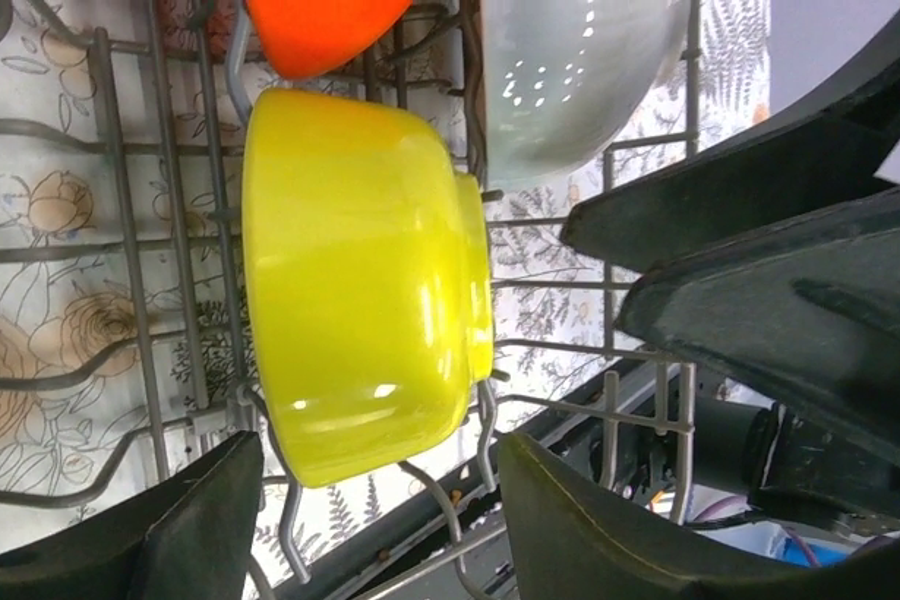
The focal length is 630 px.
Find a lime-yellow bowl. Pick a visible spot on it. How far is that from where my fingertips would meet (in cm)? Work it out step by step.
Where the fingertips would meet: pixel (383, 437), depth ≈ 14.9 cm
Lime-yellow bowl: pixel (365, 237), depth ≈ 13.5 cm
Ahead = object depth - fingertip depth = 13.5 - 14.9 = -1.4 cm
Right of the fingertips ≈ -0.4 cm
Down from the fingertips ≈ -4.4 cm
Total distance = √(ahead² + right² + down²) = √((-1.4)² + (-0.4)² + (-4.4)²) = 4.6 cm
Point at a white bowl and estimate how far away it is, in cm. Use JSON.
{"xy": [577, 51], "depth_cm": 17.6}
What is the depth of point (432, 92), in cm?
27.2
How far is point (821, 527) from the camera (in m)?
0.359
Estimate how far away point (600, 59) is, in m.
0.181
